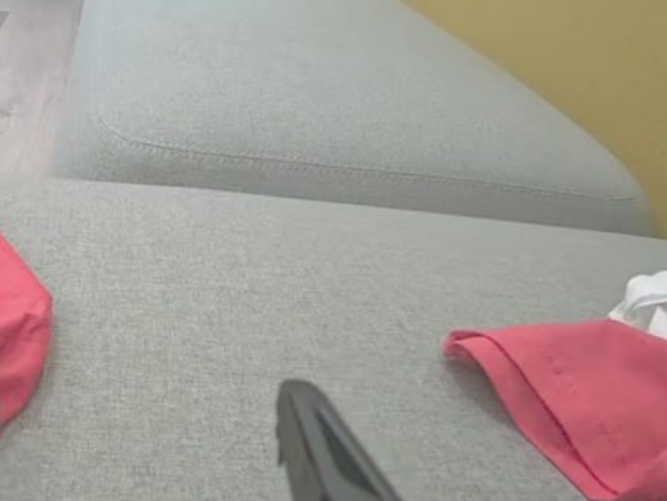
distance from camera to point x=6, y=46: 185.9 centimeters
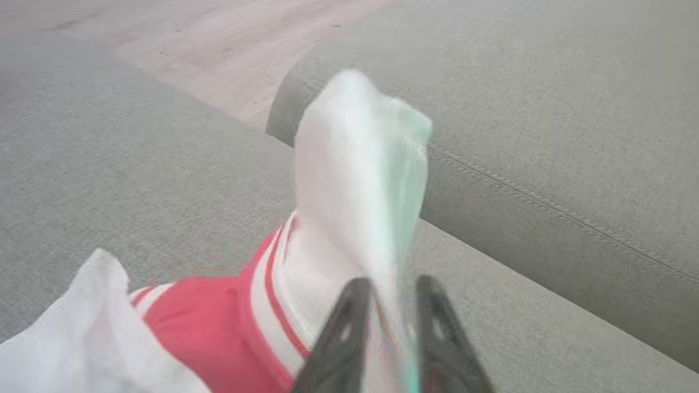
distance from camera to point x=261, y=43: 124.6 centimeters
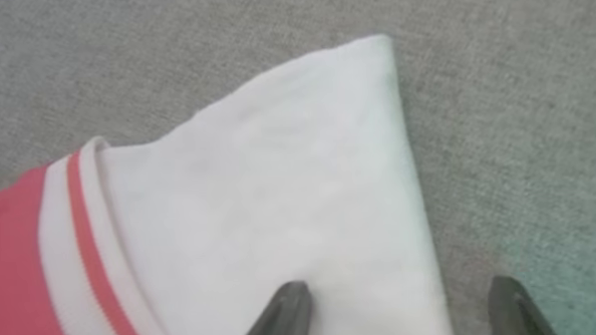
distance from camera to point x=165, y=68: 15.3 centimeters
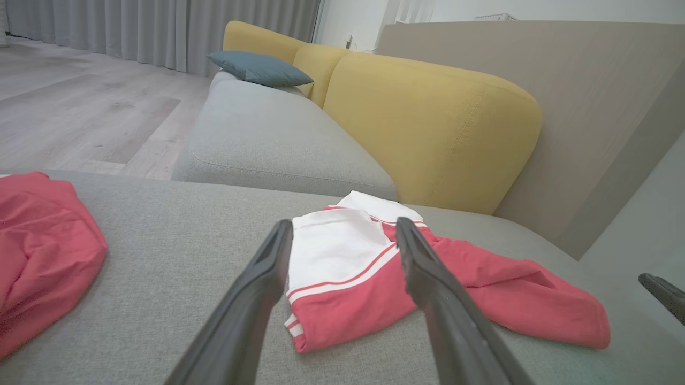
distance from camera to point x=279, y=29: 316.5 centimeters
